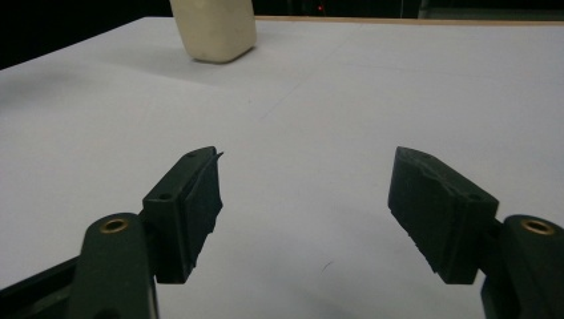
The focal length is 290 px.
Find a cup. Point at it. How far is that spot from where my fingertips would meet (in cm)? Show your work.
Where the fingertips would meet: at (304, 176), depth ≈ 11.2 cm
Cup: at (214, 27), depth ≈ 33.7 cm
Ahead = object depth - fingertip depth = 33.7 - 11.2 = 22.5 cm
Right of the fingertips ≈ -8.7 cm
Down from the fingertips ≈ -16.1 cm
Straight-line distance = sqrt(ahead^2 + right^2 + down^2) = sqrt(22.5^2 + (-8.7)^2 + (-16.1)^2) = 29.0 cm
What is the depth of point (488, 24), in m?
0.369
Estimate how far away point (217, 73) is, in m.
0.348
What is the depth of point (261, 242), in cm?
16.0
